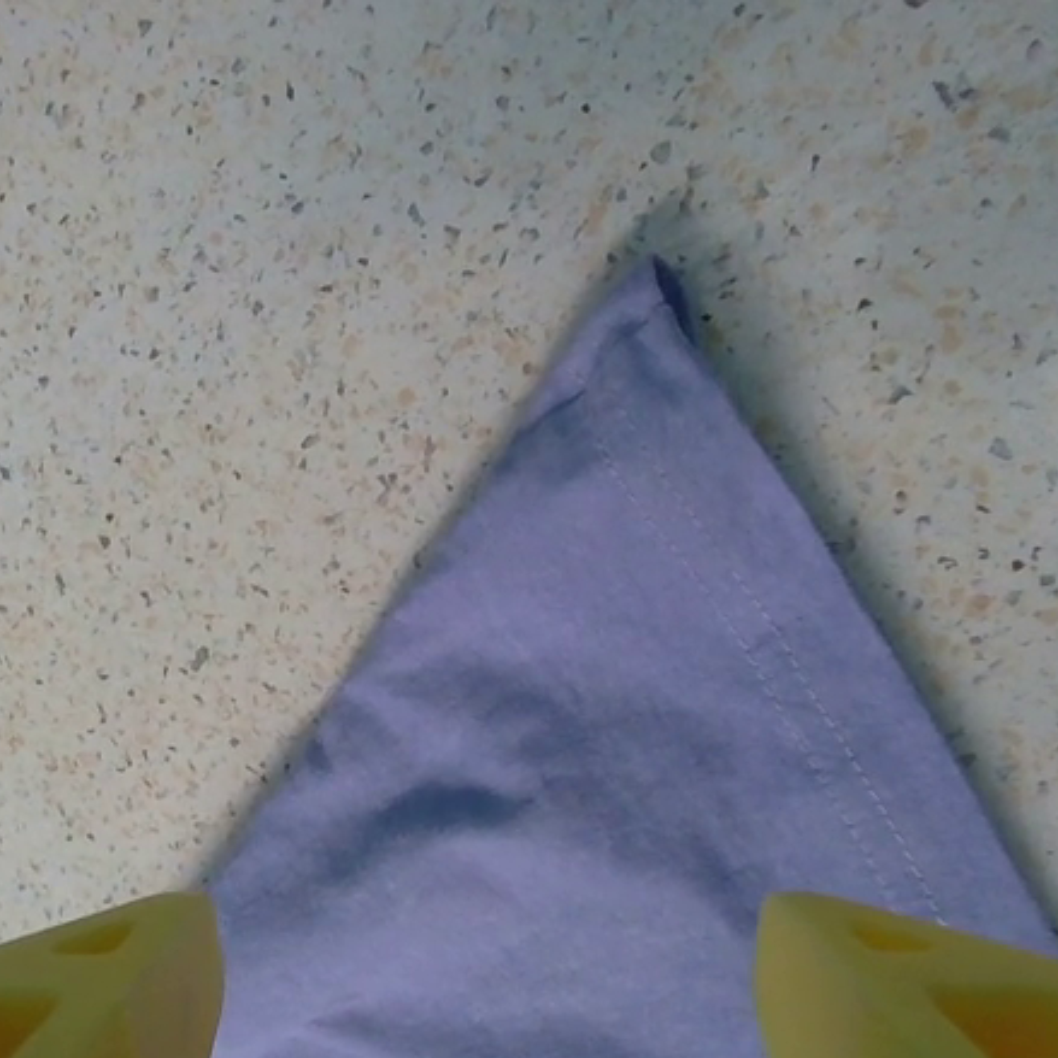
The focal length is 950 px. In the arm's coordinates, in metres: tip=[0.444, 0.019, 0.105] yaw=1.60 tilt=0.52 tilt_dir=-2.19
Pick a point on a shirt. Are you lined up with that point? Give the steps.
Shirt: pixel (637, 726)
Where the gripper would land: (689, 701)
Error right in the picture ≈ -0.010 m
Error up in the picture ≈ -0.007 m
Picture right, in the arm's axes = (cos(yaw), sin(yaw)) = (cos(1.60), sin(1.60)) = (-0.029, 1.000)
Picture up, in the arm's axes = (-sin(yaw), cos(yaw)) = (-1.000, -0.029)
Move = error right × picture right + error up × picture up = -0.010 × (-0.029, 1.000) + (-0.007) × (-1.000, -0.029) = (0.007, -0.010) m
Goal = tip + move = (0.444, 0.019) + (0.007, -0.010) = (0.451, 0.009) m
Distance to move = √(0.007² + (-0.010)²) = 0.012 m
Lined up (within 0.02 m)? 0.012 < 0.02, so yes
